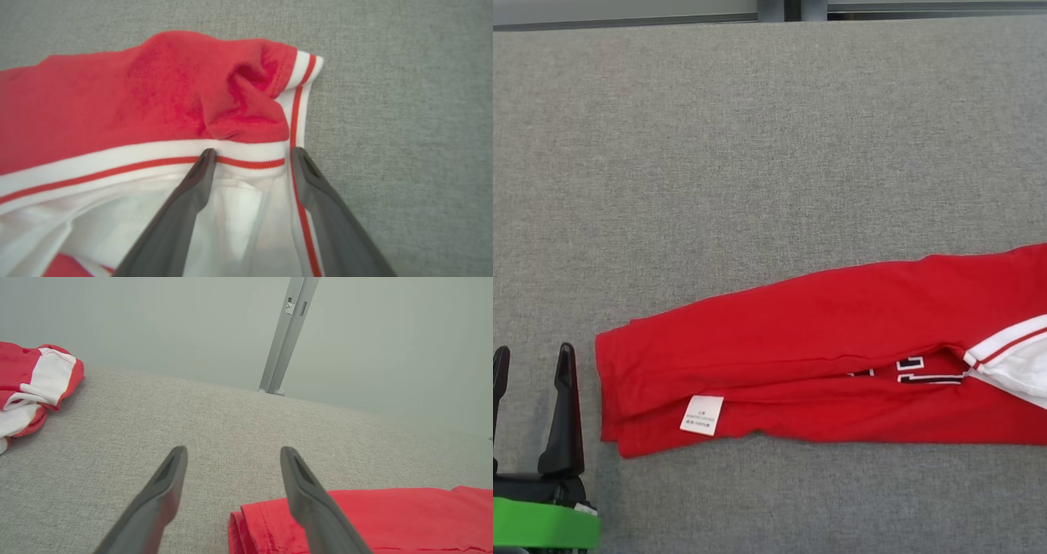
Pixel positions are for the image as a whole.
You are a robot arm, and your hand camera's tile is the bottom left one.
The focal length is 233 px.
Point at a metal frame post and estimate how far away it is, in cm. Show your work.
Pixel: (286, 334)
Endpoints: (275, 329), (298, 336)
Size in pixels = √((298 − 275)² + (336 − 329)²) = 24 px
Actual size ≈ 6.9 cm
Distance from the camera = focal length × actual size ÷ size in pixels = 233 × 6.9 ÷ 24 = 67.0 cm
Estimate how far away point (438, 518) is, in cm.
19.8
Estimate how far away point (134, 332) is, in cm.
63.4
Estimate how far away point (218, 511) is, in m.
0.195
